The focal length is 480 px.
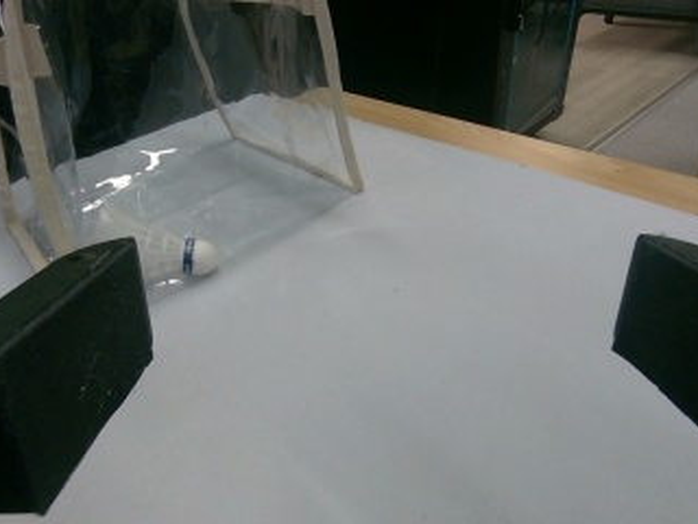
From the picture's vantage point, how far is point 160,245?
34.7cm

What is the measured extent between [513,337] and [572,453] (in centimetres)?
7.4

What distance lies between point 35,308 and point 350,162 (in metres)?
0.361

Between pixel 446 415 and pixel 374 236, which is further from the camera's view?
pixel 374 236

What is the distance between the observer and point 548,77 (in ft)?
6.215

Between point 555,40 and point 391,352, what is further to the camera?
point 555,40

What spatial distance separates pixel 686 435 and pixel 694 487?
0.026 meters

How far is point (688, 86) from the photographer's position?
2.418 metres

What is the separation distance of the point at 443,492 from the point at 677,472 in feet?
0.339

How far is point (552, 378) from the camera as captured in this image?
0.254 metres

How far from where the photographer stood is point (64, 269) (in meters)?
0.074

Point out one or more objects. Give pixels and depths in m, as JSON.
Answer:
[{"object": "white shuttlecock", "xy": [179, 256], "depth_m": 0.343}]

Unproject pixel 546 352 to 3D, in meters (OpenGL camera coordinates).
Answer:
(0.112, -0.051, -0.268)

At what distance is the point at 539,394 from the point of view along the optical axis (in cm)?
24.7

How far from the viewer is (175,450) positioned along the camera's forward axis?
240 millimetres

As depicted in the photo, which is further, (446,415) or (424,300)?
(424,300)

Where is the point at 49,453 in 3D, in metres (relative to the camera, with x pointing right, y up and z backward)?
(-0.040, -0.025, -0.062)

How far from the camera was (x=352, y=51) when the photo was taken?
165.2cm
